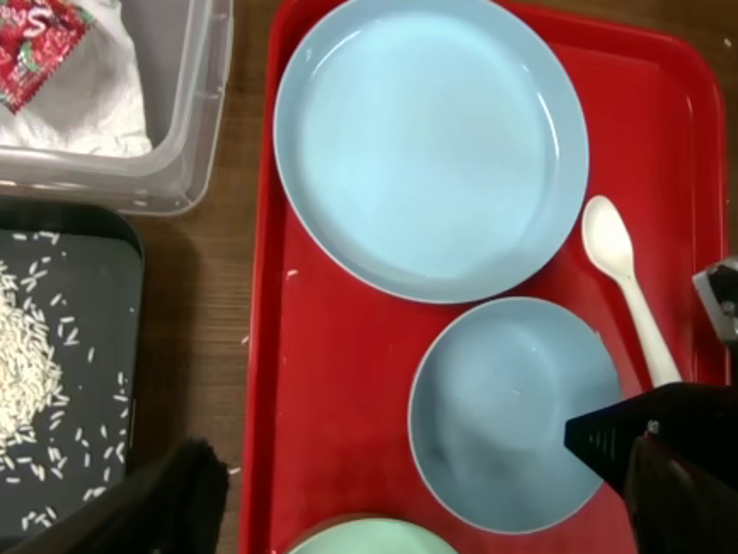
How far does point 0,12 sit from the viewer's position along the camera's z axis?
263 mm

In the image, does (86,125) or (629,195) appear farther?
(629,195)

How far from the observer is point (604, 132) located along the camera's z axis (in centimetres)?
35.0

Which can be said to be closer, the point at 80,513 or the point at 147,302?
the point at 80,513

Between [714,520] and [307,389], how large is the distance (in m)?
0.256

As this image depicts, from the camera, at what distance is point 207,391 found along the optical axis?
30.1cm

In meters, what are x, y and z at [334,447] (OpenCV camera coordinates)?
(-0.018, 0.093, 0.306)

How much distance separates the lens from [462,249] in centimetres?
32.5

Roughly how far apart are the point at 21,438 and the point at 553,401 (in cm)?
27.6

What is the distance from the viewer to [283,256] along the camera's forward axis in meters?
0.311

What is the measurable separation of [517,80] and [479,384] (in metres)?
0.188

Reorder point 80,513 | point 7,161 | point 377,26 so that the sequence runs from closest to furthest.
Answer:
1. point 80,513
2. point 7,161
3. point 377,26

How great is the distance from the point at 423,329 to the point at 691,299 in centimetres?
18.8

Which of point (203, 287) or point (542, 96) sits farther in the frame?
point (542, 96)

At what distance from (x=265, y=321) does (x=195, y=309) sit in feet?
0.123

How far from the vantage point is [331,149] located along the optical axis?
0.317 meters

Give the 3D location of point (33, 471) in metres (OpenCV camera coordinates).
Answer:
(-0.160, 0.093, 0.282)

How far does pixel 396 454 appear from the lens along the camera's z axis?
0.311m

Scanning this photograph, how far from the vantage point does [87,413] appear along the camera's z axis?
11.37 inches

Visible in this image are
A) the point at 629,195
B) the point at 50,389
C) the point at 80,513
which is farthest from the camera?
the point at 629,195

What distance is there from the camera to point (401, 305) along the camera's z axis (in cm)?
31.9

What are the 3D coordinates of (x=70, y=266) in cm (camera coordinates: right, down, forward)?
(-14.8, -0.5, 29.3)

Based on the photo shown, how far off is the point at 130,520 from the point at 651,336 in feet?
1.086
